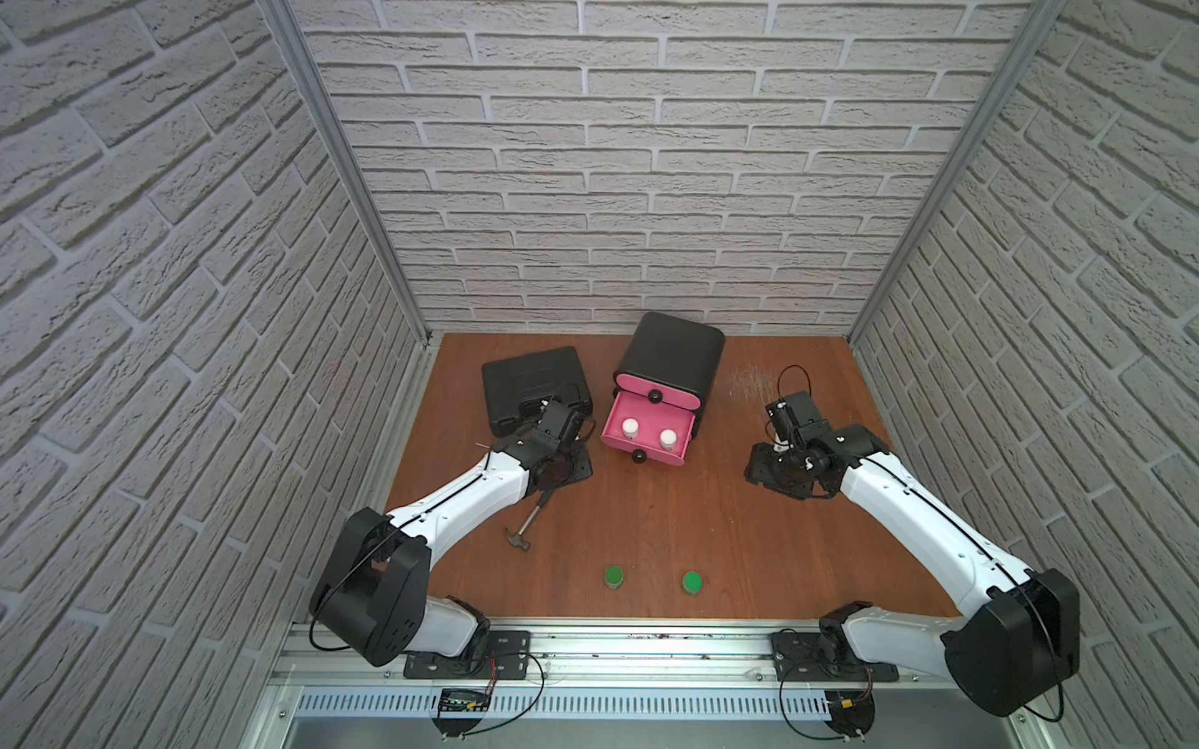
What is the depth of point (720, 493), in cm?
94.5
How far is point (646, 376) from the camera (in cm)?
90.9
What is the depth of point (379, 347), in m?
1.05
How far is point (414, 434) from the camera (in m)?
1.03
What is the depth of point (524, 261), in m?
1.09
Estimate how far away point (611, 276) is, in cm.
112.5
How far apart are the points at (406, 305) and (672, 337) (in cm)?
68.6
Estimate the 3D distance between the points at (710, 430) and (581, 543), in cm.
38.2
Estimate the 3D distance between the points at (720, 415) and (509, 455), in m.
0.61
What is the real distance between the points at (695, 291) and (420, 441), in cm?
75.9
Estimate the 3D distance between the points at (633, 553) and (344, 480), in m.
0.61
